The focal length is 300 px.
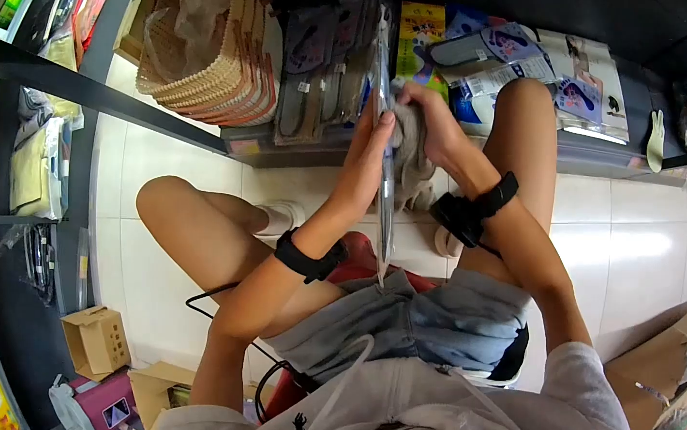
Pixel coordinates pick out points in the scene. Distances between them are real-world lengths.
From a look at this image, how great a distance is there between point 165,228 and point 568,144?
31.06 inches

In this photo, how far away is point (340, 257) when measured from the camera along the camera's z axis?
1.183ft

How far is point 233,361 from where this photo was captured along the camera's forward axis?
0.273m

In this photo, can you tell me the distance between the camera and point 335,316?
378 millimetres

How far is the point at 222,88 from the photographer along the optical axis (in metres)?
0.397

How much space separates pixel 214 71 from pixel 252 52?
85mm

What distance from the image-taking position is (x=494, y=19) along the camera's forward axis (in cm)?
48.7

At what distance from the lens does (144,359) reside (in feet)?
2.980

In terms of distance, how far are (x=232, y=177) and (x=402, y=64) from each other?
629 mm

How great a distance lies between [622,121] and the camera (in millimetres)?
448

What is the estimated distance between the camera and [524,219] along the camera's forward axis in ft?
0.924

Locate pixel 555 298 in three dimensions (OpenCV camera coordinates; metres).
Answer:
(0.231, 0.093, 0.258)

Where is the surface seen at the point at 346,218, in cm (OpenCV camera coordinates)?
(0.3, 0.4, 29.7)

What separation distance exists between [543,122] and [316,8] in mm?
511

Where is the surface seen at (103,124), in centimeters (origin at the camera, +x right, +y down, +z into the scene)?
(-106.4, -39.3, 94.6)

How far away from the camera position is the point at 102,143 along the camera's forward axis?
94.6cm

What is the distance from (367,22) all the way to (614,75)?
0.629m
